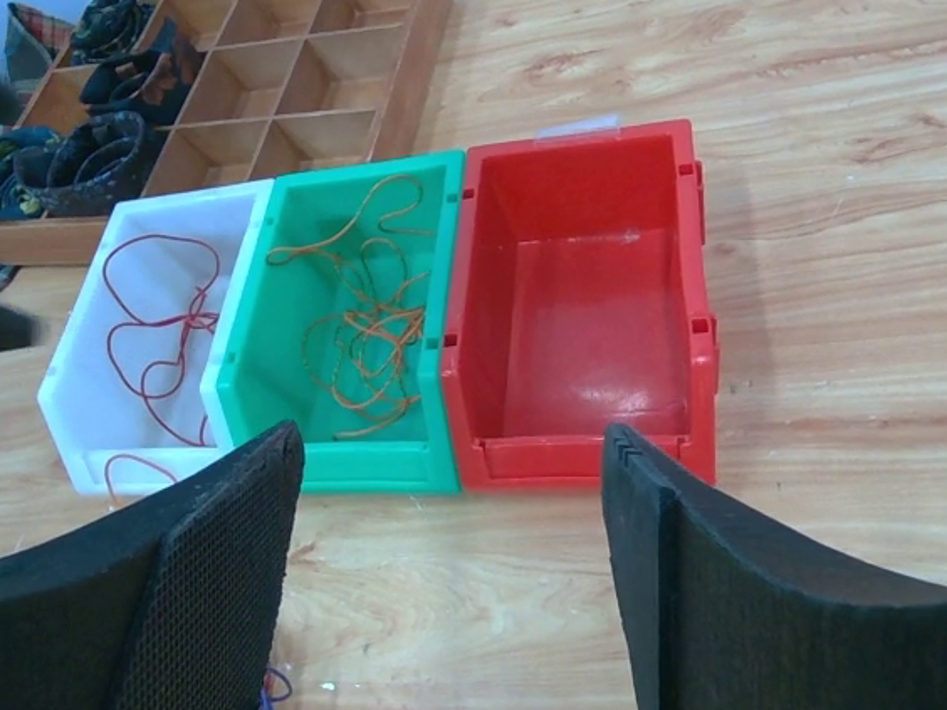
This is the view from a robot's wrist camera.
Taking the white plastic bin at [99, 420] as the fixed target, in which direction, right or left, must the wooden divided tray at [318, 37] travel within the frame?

left

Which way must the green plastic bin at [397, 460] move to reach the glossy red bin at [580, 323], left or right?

right

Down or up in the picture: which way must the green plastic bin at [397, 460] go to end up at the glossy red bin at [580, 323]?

up

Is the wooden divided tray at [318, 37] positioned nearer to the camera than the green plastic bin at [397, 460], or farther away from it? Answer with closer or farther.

farther

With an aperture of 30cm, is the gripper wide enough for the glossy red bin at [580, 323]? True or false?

true

